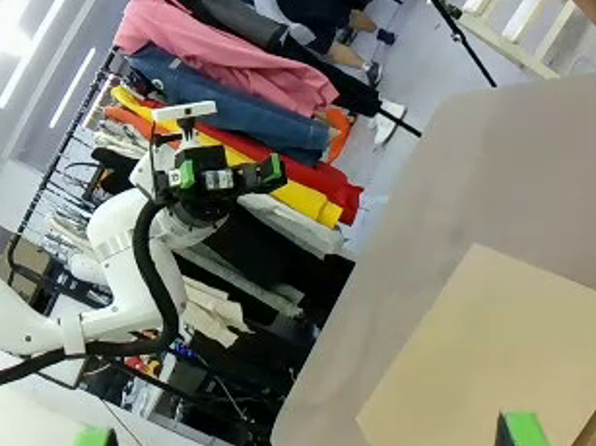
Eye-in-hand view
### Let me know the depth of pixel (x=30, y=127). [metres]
approximately 5.585 metres

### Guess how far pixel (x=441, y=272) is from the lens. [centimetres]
approximately 79.8 centimetres

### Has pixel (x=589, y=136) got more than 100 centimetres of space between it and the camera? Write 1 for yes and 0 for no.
0

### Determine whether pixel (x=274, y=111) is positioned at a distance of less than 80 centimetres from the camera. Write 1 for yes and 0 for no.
0

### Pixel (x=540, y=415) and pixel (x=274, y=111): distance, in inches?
approximately 65.9 inches

